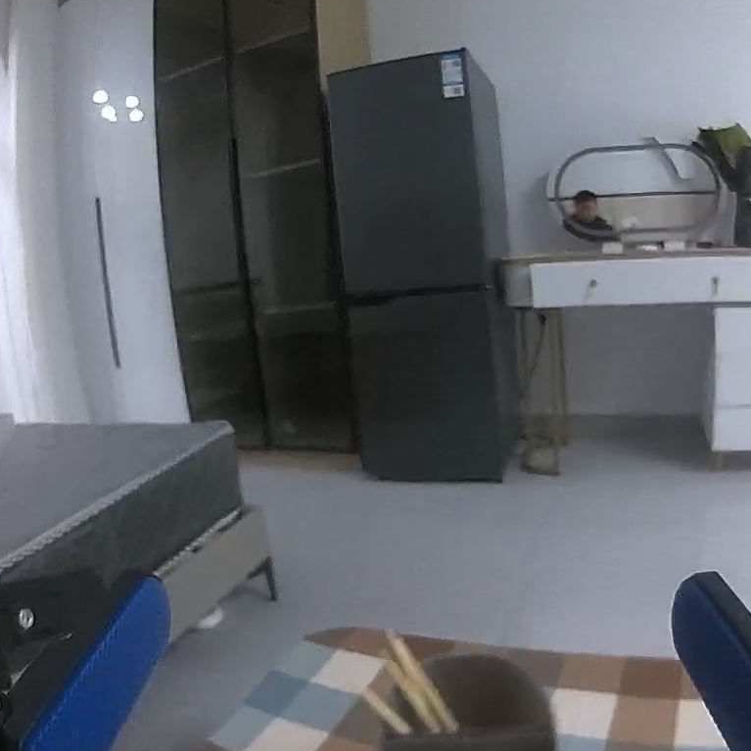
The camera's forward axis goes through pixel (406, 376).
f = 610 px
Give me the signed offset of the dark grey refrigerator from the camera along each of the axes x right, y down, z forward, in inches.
(-0.9, -32.9, 68.2)

